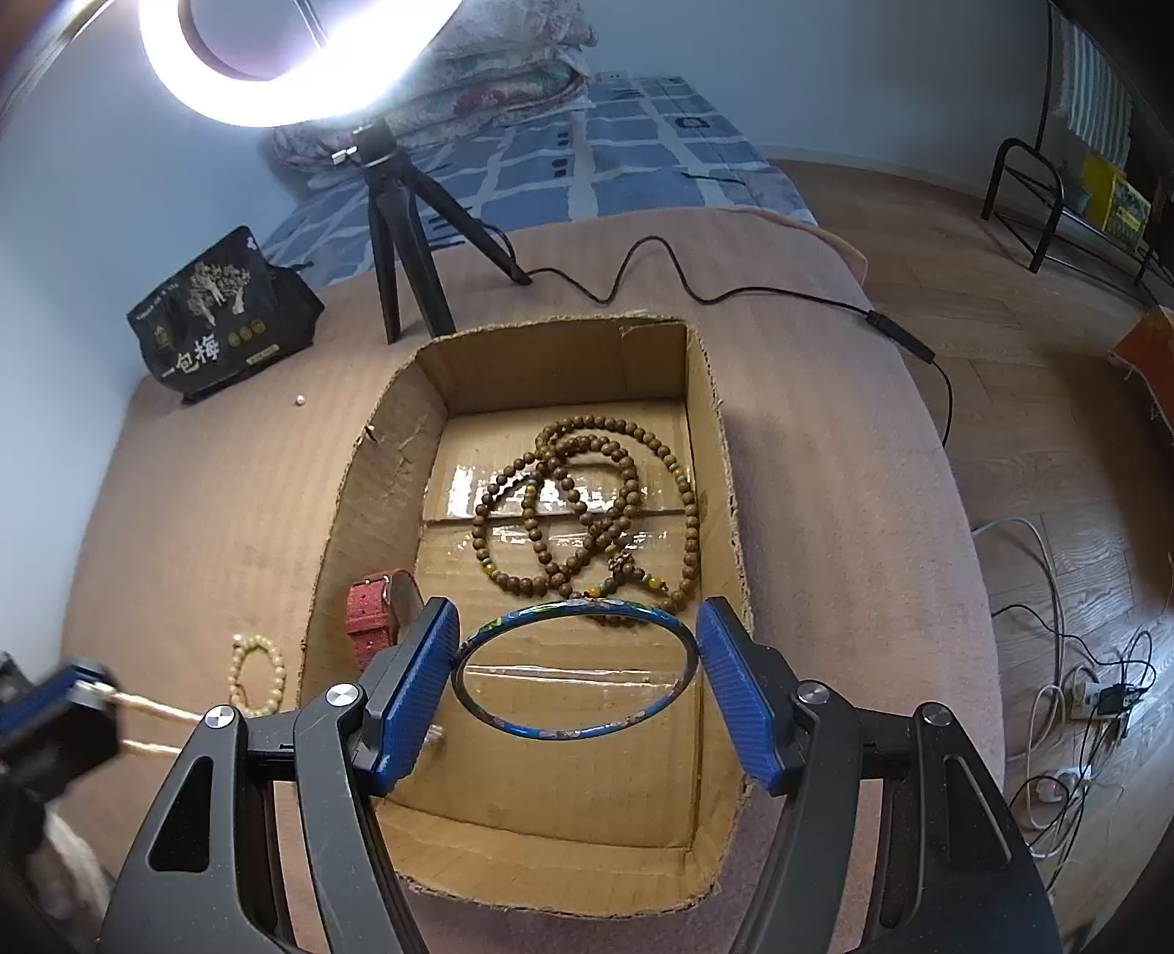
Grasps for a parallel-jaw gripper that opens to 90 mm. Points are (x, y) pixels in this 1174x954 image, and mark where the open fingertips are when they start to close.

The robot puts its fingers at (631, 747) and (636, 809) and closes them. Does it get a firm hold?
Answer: No

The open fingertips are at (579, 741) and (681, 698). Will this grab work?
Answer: No

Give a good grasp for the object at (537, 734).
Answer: [[586, 700], [595, 764]]

